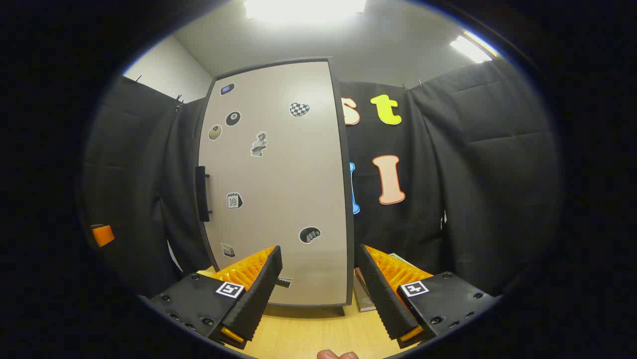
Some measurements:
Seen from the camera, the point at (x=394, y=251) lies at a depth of 0.893 metres.
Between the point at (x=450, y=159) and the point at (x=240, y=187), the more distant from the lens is the point at (x=450, y=159).
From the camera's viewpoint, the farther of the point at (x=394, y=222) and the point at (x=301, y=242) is the point at (x=394, y=222).
